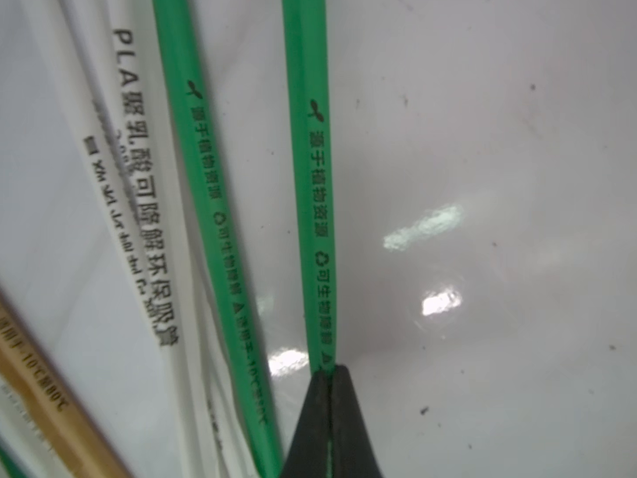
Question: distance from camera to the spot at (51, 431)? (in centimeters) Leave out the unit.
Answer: 11.6

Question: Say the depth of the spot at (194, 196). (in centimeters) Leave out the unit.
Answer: 9.2

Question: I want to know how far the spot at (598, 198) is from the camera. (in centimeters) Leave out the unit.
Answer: 8.5

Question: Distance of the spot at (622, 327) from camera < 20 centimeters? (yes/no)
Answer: yes

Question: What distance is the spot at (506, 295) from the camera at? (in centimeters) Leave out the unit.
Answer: 9.4

